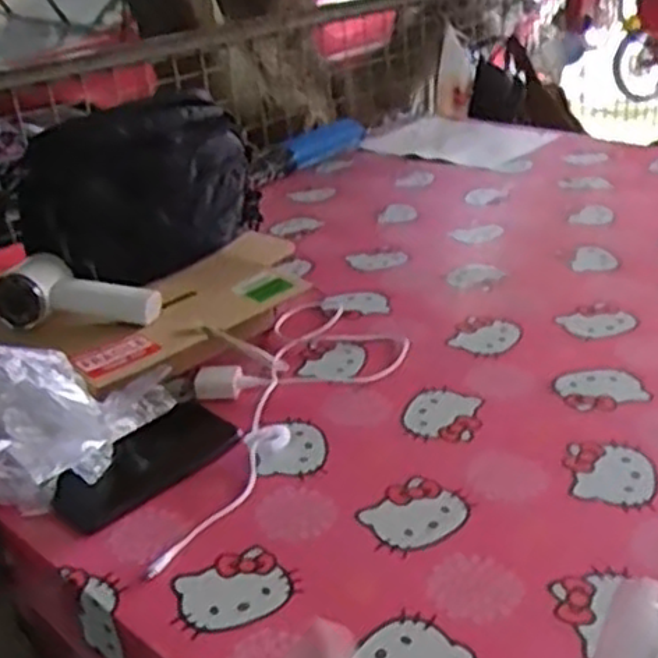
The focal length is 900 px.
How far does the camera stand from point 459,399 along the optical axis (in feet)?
2.783

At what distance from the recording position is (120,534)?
0.714 meters

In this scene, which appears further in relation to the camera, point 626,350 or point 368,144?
point 368,144

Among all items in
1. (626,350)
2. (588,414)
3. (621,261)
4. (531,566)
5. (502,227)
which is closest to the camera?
(531,566)

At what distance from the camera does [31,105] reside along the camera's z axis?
4.343ft

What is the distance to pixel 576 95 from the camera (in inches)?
90.63

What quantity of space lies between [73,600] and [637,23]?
1.769 metres

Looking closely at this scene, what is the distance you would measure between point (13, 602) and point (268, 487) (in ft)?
0.790

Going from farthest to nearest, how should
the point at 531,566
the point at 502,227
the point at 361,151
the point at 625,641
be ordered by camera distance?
1. the point at 361,151
2. the point at 502,227
3. the point at 531,566
4. the point at 625,641

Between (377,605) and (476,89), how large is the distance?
1.496 m

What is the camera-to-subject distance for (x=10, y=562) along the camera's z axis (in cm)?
75.8

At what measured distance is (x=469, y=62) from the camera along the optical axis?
1.879 metres

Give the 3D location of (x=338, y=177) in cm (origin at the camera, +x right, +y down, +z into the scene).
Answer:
(1.5, -25.1, 148.5)

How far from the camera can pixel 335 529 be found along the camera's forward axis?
2.299ft

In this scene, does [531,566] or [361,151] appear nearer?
[531,566]

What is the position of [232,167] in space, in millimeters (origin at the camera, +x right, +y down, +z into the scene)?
(-108, -180, 1001)

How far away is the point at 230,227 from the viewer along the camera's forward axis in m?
1.041

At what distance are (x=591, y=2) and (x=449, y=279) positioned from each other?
1312mm

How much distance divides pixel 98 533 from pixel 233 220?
17.36 inches

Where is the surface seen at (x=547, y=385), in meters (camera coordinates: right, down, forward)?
(0.211, 0.055, 0.861)

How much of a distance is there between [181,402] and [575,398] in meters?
0.375

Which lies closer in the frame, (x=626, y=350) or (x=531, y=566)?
(x=531, y=566)

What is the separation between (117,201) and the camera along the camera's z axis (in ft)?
2.970
